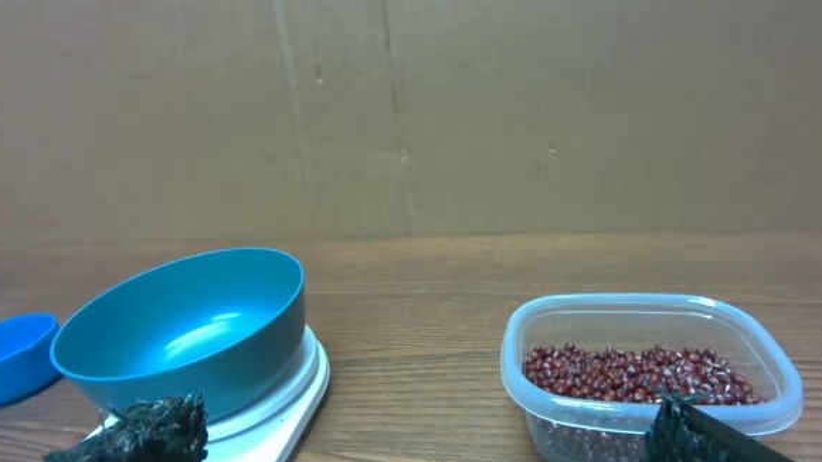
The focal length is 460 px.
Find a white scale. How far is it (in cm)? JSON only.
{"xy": [254, 438], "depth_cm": 31.1}
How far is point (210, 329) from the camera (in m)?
0.40
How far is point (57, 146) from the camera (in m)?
0.72
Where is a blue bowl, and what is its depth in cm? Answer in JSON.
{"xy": [190, 330], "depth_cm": 39.4}
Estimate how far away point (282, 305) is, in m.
0.39
